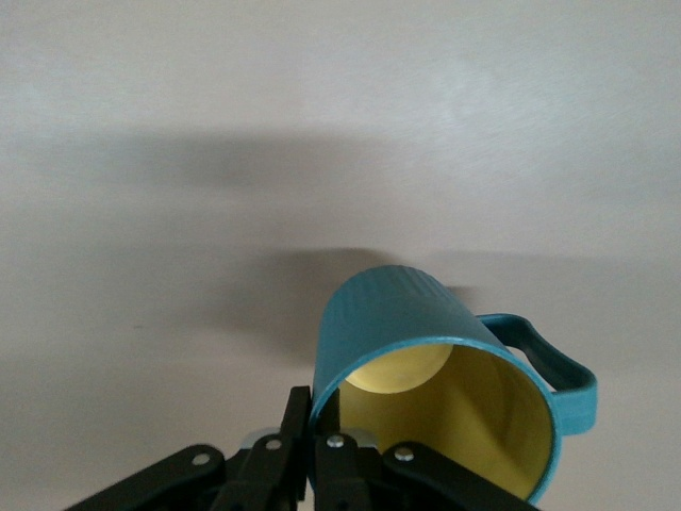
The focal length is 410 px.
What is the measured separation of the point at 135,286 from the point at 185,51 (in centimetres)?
15.7

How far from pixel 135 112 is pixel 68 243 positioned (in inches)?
4.05

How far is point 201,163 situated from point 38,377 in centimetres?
21.5

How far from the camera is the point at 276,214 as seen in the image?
10.39 inches

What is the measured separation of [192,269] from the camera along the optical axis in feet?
0.913

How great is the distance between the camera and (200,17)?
23.2 centimetres

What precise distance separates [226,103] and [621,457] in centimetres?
37.4

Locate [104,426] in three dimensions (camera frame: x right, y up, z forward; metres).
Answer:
(-0.188, -0.133, 0.322)

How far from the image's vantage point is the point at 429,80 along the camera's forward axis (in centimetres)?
23.6

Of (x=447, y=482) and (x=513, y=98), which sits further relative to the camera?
(x=513, y=98)

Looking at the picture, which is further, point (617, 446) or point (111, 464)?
point (111, 464)

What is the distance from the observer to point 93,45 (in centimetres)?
23.9

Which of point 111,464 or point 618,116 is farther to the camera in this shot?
point 111,464

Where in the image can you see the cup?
(426, 352)

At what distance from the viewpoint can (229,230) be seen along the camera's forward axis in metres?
0.269

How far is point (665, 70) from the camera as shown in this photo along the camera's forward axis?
0.748 feet

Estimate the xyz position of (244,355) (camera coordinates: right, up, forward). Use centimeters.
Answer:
(-7.1, -7.0, 29.6)

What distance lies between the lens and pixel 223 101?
245 mm
